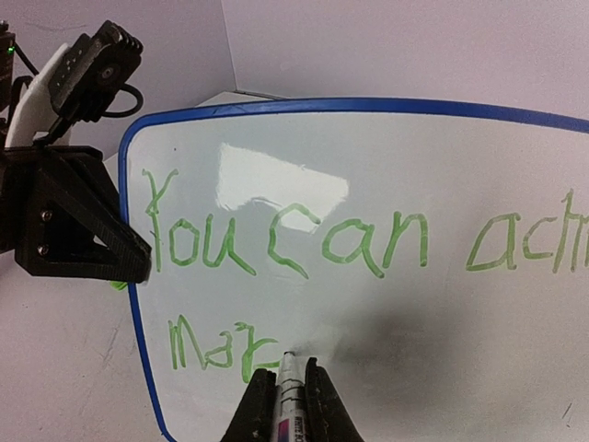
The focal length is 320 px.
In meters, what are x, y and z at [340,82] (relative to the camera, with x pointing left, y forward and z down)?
(-0.101, 0.561, -0.265)

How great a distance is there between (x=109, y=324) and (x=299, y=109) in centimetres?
28.0

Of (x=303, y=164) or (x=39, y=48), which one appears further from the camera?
(x=39, y=48)

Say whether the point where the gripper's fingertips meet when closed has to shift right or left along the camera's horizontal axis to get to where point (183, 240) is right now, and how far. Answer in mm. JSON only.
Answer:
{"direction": "left", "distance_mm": 50}

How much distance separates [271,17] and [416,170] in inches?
23.58

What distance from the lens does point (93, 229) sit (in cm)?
13.8

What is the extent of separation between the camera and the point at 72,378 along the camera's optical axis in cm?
22.7

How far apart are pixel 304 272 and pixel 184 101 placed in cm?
63.3

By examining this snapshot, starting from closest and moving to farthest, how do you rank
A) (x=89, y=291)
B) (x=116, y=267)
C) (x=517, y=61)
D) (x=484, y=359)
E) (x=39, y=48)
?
(x=484, y=359), (x=116, y=267), (x=89, y=291), (x=517, y=61), (x=39, y=48)

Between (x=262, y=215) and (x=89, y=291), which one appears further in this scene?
(x=89, y=291)

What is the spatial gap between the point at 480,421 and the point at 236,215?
0.520ft

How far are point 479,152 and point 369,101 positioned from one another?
46mm

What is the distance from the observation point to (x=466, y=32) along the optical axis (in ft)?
1.185

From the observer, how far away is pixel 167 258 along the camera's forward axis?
0.144 meters

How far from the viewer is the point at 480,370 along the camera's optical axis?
0.376 ft

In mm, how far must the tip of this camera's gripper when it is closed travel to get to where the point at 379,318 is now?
47

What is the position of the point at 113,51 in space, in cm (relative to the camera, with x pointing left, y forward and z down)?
(8.5, 12.4, -8.3)

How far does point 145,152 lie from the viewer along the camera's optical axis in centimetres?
13.9

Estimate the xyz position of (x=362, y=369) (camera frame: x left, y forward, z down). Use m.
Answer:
(-0.033, 0.128, 0.066)

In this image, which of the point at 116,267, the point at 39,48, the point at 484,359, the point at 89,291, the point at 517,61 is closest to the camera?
the point at 484,359

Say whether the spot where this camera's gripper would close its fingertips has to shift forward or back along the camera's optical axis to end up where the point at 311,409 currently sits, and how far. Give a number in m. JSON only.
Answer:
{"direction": "back", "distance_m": 0.026}

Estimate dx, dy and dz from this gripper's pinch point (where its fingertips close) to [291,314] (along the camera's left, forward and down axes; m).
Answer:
(0.001, 0.038, -0.011)

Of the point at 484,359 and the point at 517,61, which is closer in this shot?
the point at 484,359

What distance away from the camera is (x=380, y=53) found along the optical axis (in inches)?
18.65

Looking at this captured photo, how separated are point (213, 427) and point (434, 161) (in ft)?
0.596

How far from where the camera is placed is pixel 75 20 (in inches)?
15.11

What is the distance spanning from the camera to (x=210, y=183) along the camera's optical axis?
132mm
